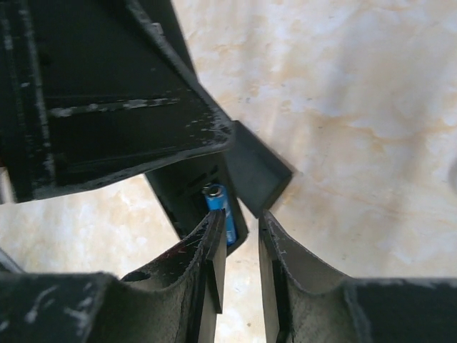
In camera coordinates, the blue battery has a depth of 16 cm.
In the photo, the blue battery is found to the left of the gripper.
